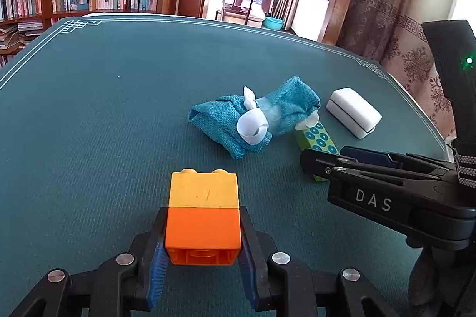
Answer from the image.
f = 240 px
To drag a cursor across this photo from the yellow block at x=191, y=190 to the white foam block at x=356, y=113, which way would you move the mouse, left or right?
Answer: right
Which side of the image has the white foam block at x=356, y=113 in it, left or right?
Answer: right
